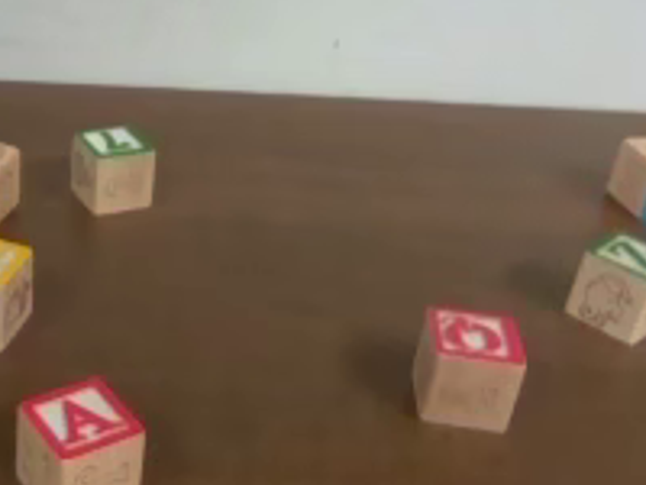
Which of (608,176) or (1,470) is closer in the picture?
(1,470)

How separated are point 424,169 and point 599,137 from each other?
4.93 inches

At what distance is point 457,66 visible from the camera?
66.1 cm

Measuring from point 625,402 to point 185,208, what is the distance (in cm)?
20.7

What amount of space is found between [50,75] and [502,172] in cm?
26.4

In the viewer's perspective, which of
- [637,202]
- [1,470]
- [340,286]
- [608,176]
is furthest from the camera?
[608,176]

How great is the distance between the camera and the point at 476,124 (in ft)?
2.130

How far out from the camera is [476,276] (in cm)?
49.9

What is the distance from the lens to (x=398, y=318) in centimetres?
46.0

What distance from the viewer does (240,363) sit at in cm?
41.4

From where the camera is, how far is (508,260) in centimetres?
51.5

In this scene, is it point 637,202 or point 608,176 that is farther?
point 608,176

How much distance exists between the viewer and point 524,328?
18.43 inches

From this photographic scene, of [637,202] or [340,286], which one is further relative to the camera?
[637,202]

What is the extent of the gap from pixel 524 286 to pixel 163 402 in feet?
0.612

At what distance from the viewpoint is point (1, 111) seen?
1.894ft

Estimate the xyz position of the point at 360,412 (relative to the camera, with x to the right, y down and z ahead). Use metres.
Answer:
(0.012, 0.062, 0.402)

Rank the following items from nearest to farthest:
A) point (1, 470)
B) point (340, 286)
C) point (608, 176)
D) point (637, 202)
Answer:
point (1, 470), point (340, 286), point (637, 202), point (608, 176)

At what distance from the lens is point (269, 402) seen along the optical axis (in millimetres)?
396

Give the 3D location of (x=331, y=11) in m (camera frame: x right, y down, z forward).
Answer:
(0.002, -0.135, 0.628)

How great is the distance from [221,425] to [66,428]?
0.074 meters

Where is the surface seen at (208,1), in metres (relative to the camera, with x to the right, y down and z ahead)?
(-0.067, -0.140, 0.612)

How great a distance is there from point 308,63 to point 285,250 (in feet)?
0.614
